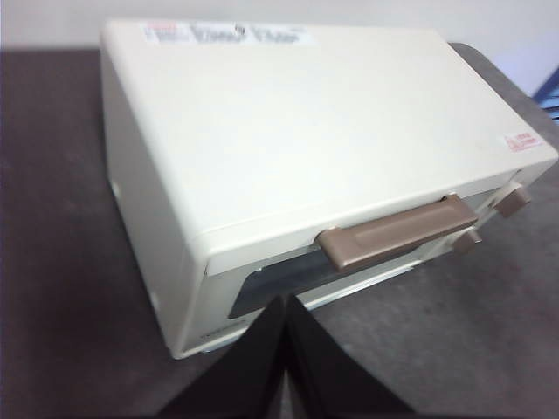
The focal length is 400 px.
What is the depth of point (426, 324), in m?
0.47
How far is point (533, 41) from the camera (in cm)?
110.7
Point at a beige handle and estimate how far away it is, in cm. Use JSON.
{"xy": [355, 246], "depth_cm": 25.3}
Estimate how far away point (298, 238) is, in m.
0.24
